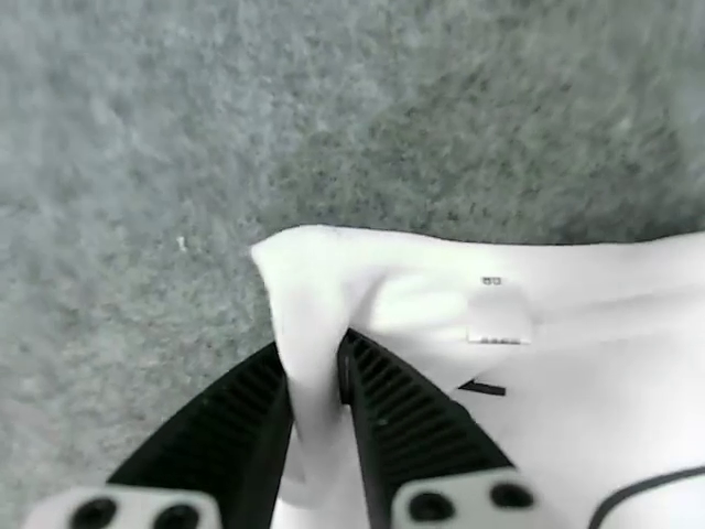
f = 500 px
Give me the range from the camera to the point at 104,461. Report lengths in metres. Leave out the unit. 0.136
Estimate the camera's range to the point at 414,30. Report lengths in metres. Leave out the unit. 0.113
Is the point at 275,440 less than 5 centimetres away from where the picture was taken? No
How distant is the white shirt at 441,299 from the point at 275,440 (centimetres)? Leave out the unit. 5.2
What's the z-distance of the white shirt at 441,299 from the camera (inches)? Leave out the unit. 4.9
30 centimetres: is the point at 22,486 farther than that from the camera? No
